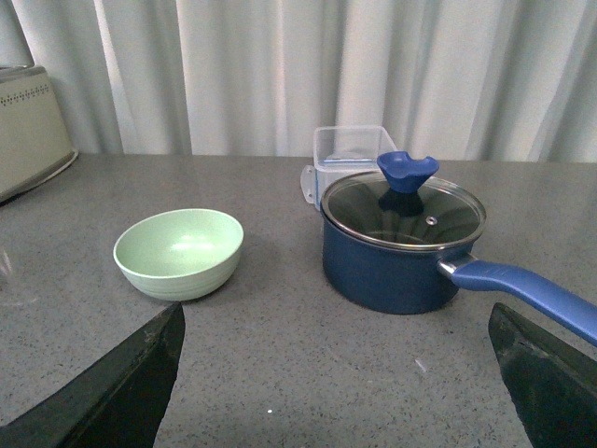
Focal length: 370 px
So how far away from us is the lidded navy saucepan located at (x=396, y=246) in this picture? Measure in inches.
12.9 in
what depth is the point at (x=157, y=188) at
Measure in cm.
64.6 cm
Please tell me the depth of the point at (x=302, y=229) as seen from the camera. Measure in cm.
52.5 cm
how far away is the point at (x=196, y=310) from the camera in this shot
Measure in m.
0.385 m
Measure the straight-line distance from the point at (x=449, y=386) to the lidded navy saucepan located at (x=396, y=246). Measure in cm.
12.3 cm
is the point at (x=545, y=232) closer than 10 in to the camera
no
